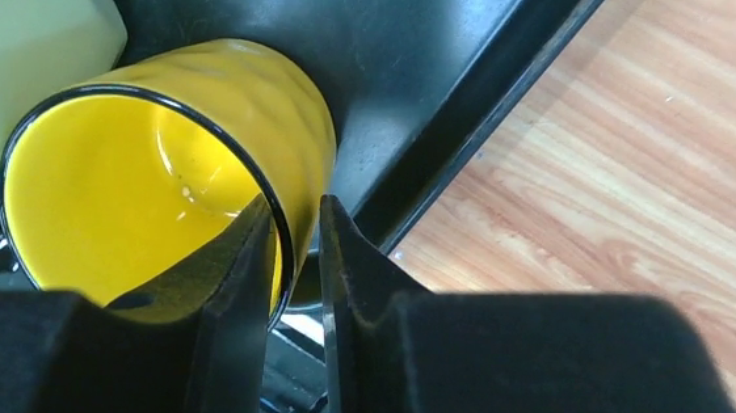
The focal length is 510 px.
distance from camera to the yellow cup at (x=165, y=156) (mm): 205
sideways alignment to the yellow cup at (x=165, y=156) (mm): 55 to the left
